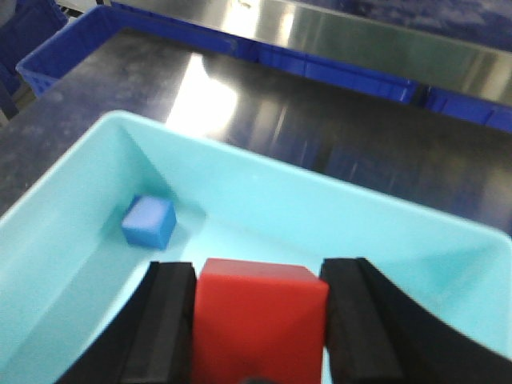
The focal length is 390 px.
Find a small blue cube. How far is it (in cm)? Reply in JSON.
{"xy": [148, 224], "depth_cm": 33.8}
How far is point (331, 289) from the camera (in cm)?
9.8
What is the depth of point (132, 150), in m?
0.34
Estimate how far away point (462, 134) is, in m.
0.49
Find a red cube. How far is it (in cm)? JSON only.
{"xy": [260, 312], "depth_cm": 10.0}
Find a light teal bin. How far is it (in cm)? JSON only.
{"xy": [248, 206], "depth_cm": 34.7}
